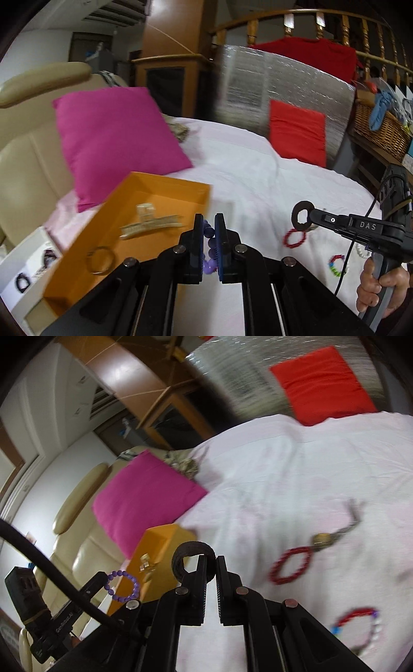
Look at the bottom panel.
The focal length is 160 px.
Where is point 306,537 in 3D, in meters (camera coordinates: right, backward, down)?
(0.139, -0.196, 0.028)

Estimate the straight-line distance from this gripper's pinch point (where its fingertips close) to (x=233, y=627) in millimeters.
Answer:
125

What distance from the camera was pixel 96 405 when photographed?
2276 millimetres

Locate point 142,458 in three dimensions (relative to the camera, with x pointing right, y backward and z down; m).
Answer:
(-0.277, -0.589, -0.251)

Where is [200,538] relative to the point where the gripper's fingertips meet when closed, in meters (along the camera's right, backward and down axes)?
(-0.022, -0.233, 0.009)

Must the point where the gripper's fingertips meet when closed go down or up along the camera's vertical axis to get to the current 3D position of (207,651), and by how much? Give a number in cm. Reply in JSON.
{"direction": "down", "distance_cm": 15.5}

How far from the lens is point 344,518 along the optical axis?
16.2 cm

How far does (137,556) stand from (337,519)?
49.0cm

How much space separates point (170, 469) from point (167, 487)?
9.1 centimetres

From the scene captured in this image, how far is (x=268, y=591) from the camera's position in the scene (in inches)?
7.43

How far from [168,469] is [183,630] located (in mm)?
525

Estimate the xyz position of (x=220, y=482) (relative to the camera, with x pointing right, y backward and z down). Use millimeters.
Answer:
(42, -545, -124)

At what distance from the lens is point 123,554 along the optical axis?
1.645 ft

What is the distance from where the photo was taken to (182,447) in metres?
0.95

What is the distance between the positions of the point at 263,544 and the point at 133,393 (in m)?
1.09

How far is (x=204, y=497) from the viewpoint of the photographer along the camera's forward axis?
0.51 m

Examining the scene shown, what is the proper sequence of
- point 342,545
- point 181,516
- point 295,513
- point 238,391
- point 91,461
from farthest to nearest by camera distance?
point 91,461, point 238,391, point 181,516, point 295,513, point 342,545

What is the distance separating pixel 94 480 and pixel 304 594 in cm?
95.4

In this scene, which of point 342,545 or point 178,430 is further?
point 178,430

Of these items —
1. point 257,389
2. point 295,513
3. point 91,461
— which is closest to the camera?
point 295,513

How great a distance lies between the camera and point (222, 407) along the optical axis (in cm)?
79.8

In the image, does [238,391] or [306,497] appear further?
[238,391]

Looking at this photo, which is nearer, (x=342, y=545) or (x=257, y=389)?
(x=342, y=545)

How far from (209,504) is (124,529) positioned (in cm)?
29.7

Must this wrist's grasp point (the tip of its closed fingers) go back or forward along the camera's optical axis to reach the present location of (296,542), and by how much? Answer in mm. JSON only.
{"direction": "forward", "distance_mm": 75}

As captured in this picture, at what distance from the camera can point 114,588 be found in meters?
0.49

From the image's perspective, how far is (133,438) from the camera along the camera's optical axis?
3.51 m
